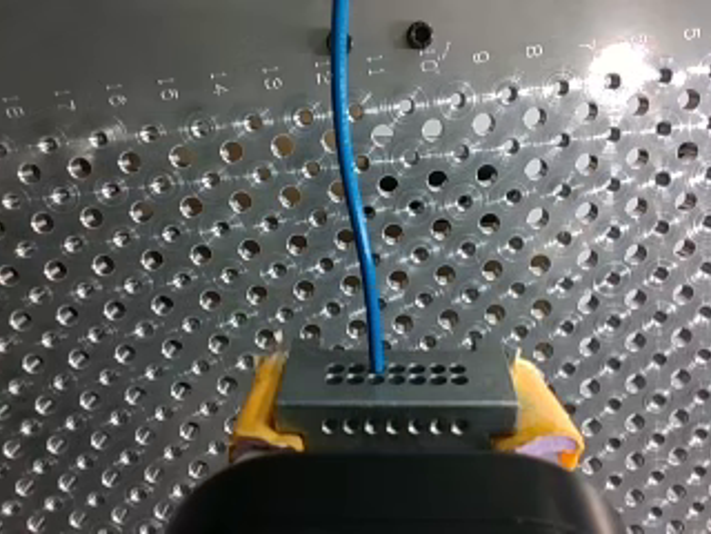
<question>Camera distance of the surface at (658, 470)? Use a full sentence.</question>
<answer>From the viewpoint of this photo, the surface at (658, 470) is 30.9 centimeters away.</answer>
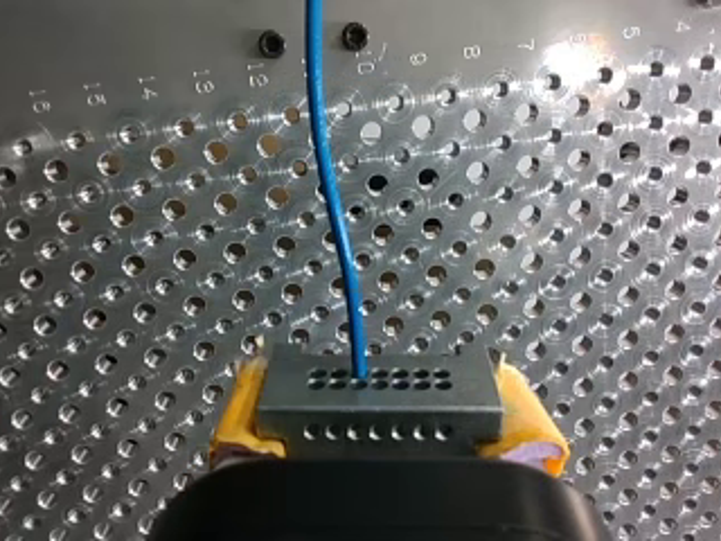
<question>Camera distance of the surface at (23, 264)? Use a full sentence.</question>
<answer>From the viewpoint of this photo, the surface at (23, 264) is 27.0 centimeters away.</answer>
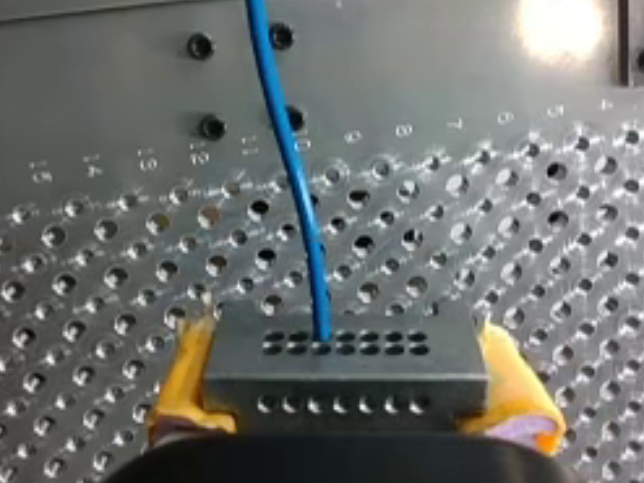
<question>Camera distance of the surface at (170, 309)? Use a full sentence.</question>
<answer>From the viewpoint of this photo, the surface at (170, 309) is 32.1 centimeters away.</answer>
